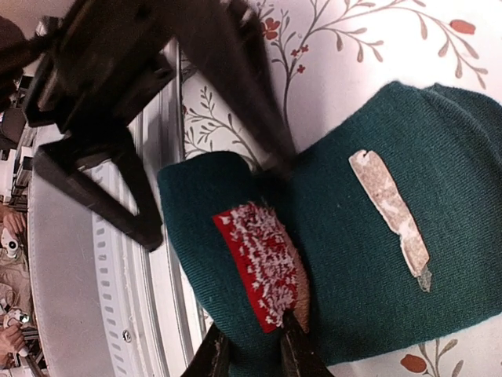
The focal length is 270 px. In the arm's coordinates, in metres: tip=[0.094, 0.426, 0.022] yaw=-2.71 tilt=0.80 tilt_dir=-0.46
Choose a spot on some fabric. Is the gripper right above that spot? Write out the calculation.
Fabric: at (436, 135)
Where the gripper would land: (270, 315)
Gap right in the image ≈ 0.068 m
Gap up in the image ≈ 0.064 m
Image right, in the arm's axes = (cos(yaw), sin(yaw)) = (cos(-2.71), sin(-2.71)) = (-0.908, -0.418)
Image up, in the arm's axes = (-sin(yaw), cos(yaw)) = (0.418, -0.908)
Move = gap right × image right + gap up × image up = 0.068 × (-0.908, -0.418) + 0.064 × (0.418, -0.908) = (-0.035, -0.087) m
Goal = tip + move = (0.094, 0.426) + (-0.035, -0.087) = (0.059, 0.339) m
Length of the move = √((-0.035)² + (-0.087)²) = 0.094 m
Lined up (within 0.02 m)? 0.094 ≥ 0.02, so no
